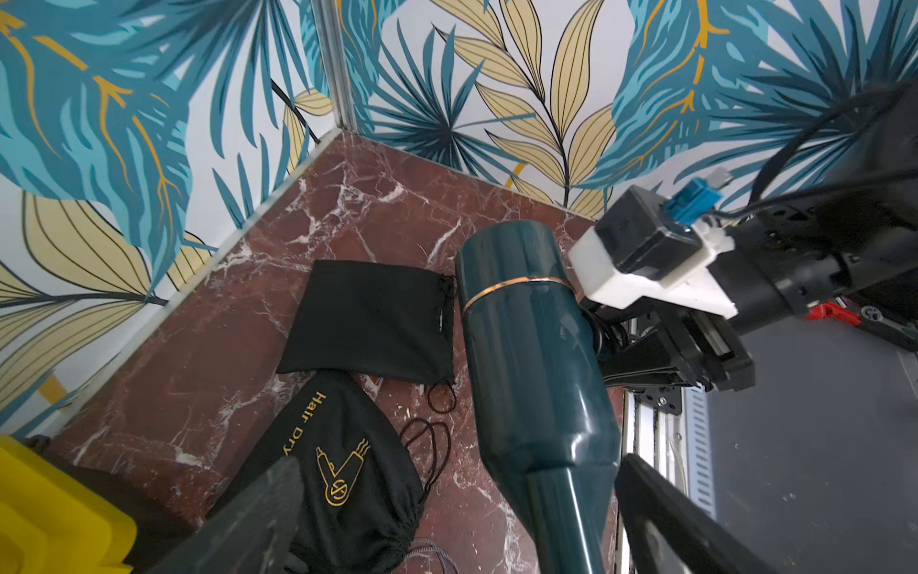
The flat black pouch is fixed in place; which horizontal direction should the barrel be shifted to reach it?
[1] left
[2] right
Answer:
1
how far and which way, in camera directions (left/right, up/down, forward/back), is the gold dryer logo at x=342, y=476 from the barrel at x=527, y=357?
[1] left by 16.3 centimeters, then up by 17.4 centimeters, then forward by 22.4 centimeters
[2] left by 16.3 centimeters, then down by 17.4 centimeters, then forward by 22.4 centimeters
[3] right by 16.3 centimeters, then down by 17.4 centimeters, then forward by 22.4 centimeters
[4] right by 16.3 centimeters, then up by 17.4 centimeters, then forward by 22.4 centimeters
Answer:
2
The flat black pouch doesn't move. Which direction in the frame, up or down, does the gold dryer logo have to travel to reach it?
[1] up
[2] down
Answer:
1
